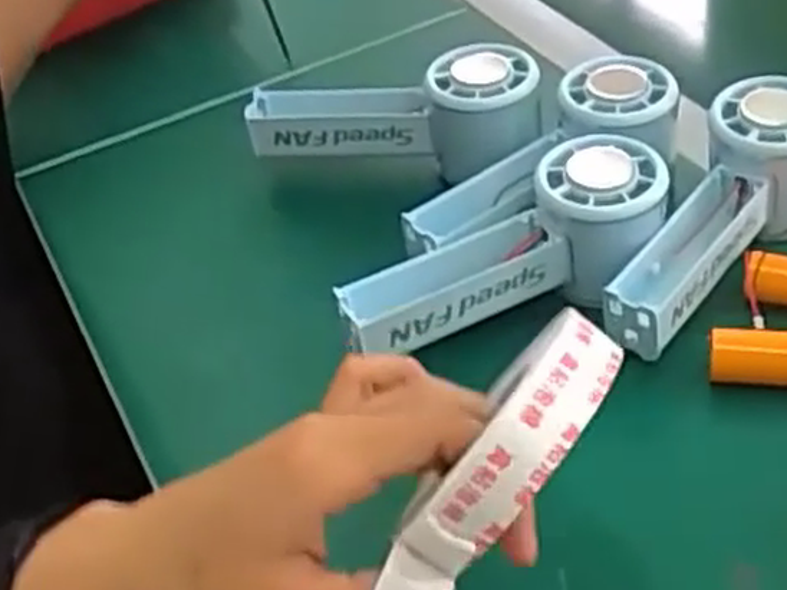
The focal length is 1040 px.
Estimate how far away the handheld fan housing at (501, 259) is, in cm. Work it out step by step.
Edges: (357, 350), (656, 152)
True span ~ 15.4 cm
Span in pixels = sqrt((656 - 357)**2 + (350 - 152)**2) = 359 px
Distance from the camera = focal length * true span / span in pixels = 1040 * 15.4 / 359 = 44.6 cm
